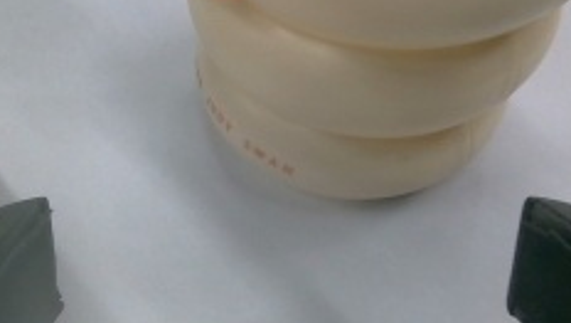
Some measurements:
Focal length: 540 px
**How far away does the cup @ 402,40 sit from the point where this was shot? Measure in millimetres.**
It's about 115mm away.

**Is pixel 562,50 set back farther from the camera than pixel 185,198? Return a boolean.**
True

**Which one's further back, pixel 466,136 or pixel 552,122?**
Looks like pixel 552,122.

